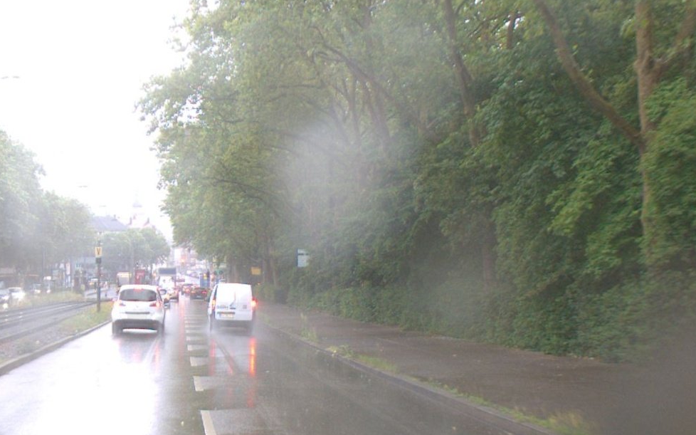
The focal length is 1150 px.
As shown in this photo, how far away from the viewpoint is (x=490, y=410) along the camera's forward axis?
14603 millimetres

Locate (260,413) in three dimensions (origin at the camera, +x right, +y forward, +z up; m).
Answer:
(-1.14, 14.82, -2.44)

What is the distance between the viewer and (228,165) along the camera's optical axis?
222 ft

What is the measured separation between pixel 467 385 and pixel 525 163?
871cm

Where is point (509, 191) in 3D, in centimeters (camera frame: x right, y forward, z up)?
(349, 2560, 52)

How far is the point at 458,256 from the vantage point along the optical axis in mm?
39303

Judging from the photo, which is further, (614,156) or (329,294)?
(329,294)

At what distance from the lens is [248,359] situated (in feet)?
139

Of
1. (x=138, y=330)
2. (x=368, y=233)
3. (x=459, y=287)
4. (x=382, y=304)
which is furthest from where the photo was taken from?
(x=382, y=304)

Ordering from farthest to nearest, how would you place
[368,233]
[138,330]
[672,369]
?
[368,233] > [138,330] > [672,369]

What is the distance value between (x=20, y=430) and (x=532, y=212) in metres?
17.2

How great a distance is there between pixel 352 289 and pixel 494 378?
115 feet

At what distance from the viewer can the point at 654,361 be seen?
2044cm

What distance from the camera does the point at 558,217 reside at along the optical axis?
73.9ft

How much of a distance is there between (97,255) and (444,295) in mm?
22455

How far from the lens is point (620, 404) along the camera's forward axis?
14.7 meters

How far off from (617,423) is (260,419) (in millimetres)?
4222

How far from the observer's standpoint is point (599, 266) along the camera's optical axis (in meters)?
22.2

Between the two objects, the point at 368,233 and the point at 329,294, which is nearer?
the point at 368,233

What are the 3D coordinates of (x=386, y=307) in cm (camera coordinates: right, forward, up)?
(152, 4546, -340)

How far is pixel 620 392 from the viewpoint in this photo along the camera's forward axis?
16.5 metres

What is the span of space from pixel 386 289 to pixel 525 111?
990 inches
